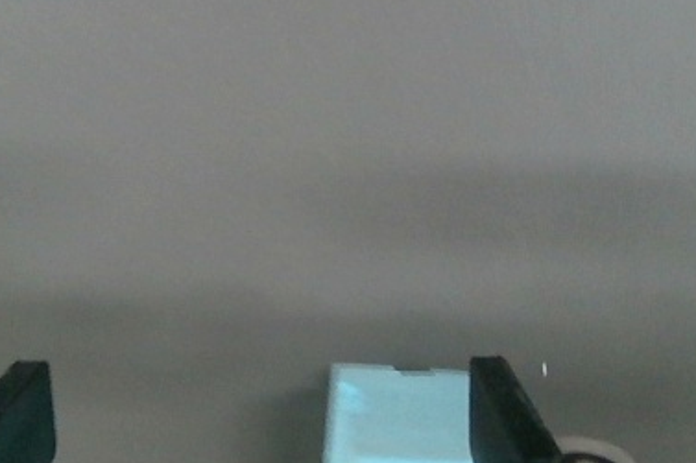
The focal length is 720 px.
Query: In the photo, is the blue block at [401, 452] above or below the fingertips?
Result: In the photo, the blue block at [401, 452] is below the fingertips.
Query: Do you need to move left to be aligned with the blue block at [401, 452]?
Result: no
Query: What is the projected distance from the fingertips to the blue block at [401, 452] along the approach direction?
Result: Looks like 0.077 m.
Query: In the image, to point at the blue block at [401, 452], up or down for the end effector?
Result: I'd say down.
